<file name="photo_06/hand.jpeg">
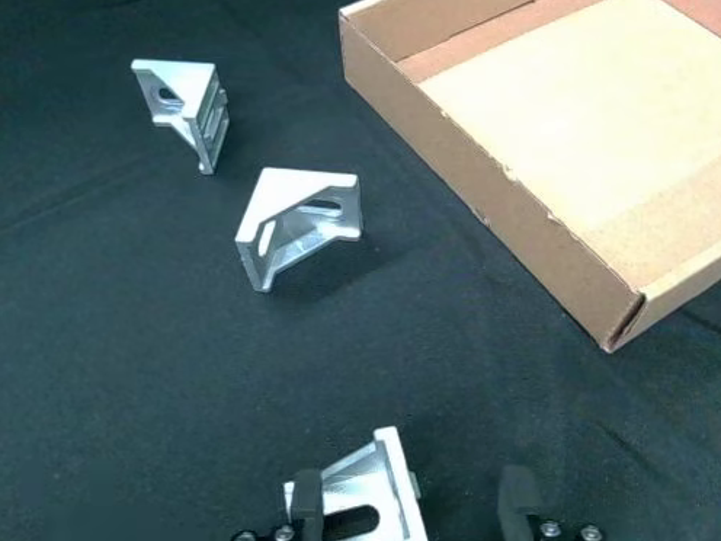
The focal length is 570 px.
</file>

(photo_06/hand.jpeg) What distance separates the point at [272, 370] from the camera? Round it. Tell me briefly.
I'd estimate 0.22 meters.
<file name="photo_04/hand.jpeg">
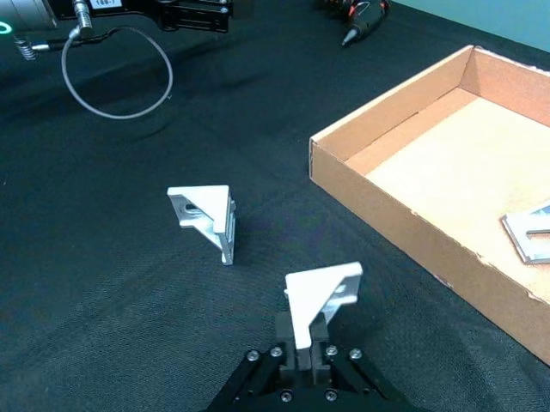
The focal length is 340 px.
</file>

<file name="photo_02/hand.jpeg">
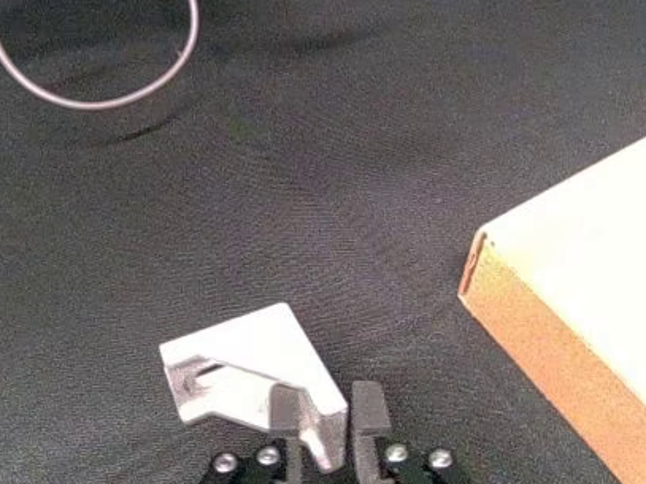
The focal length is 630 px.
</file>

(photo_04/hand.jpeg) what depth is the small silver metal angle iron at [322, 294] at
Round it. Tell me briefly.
0.16 meters or so.
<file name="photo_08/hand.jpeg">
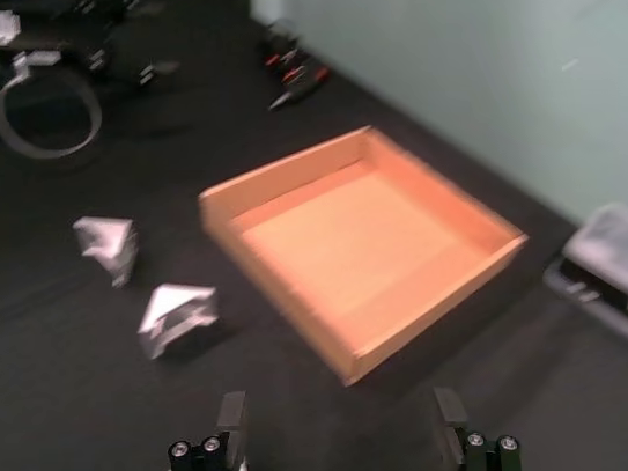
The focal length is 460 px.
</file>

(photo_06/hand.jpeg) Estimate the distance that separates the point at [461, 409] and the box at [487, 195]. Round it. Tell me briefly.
roughly 0.09 meters
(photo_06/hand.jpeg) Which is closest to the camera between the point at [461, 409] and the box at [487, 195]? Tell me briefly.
It looks like the point at [461, 409] is nearer.
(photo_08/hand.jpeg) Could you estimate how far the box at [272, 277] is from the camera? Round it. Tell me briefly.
Approximately 0.35 meters.
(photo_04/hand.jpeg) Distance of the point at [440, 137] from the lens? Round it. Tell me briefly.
Its depth is about 0.29 meters.
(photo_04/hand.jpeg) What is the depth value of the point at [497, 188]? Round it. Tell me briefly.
It's roughly 0.25 meters from the lens.
